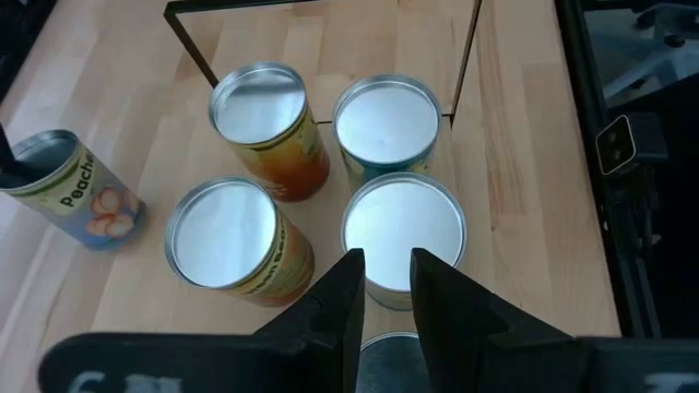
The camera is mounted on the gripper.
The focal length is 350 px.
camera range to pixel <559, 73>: 0.387 metres
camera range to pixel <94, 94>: 0.455 metres
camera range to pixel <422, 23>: 0.437 metres
